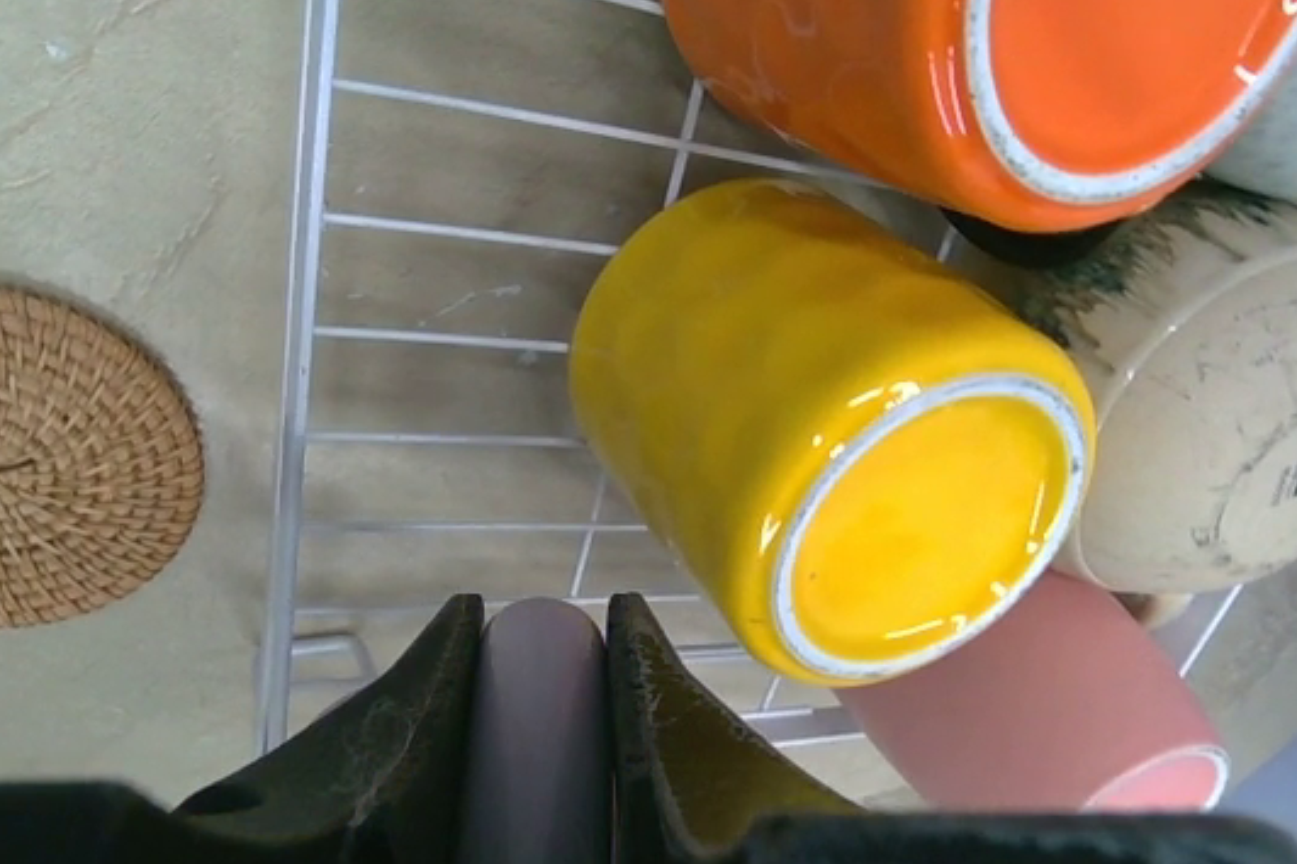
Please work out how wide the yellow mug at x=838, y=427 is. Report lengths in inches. Approximately 2.9 inches.
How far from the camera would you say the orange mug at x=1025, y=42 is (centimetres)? About 13.1 centimetres.
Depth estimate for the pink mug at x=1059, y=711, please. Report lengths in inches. 8.9 inches or so.
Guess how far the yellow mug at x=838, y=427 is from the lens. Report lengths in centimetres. Close to 15.7 centimetres.
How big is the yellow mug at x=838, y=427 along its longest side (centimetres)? around 11.3 centimetres
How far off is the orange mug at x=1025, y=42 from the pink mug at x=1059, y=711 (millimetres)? Roughly 161 millimetres.
